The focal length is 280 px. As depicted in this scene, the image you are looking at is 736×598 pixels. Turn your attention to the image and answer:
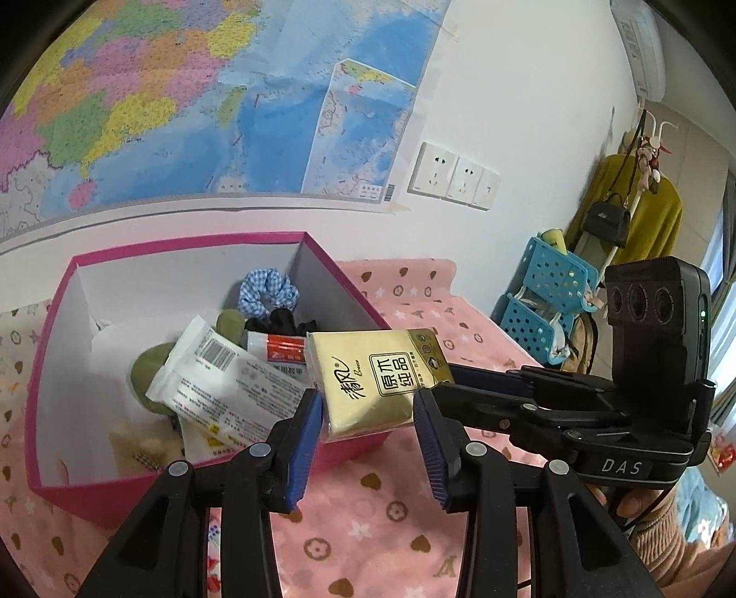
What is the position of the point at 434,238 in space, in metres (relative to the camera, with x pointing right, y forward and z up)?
(0.129, 0.531, 0.164)

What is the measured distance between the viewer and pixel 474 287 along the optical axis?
759 mm

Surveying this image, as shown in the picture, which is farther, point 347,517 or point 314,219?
point 314,219

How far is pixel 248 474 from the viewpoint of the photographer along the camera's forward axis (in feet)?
0.21

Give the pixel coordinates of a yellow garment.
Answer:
(644, 216)

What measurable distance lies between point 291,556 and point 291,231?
1.216ft

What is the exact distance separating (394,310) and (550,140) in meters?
0.64

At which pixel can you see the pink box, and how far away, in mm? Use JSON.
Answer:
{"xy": [184, 245], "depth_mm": 256}

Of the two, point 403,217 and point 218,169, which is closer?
point 218,169

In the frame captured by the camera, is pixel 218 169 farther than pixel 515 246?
No

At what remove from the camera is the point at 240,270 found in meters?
0.32

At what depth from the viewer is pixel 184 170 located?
22.6cm

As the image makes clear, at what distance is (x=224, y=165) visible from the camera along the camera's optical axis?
0.25 metres

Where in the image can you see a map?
[184, 92]

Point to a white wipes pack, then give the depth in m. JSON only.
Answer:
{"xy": [221, 382], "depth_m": 0.196}

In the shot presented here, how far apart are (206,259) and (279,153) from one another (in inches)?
5.86

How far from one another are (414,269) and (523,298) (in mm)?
565

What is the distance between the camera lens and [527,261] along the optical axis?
830 mm

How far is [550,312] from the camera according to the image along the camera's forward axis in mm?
801

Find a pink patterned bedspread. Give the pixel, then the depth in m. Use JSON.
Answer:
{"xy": [368, 529], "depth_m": 0.195}

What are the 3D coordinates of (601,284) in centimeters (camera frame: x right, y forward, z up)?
(98.3, 89.7, 16.0)

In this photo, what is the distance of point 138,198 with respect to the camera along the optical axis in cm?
21.0

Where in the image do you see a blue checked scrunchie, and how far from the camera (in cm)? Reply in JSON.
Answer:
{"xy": [269, 292], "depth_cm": 30.9}
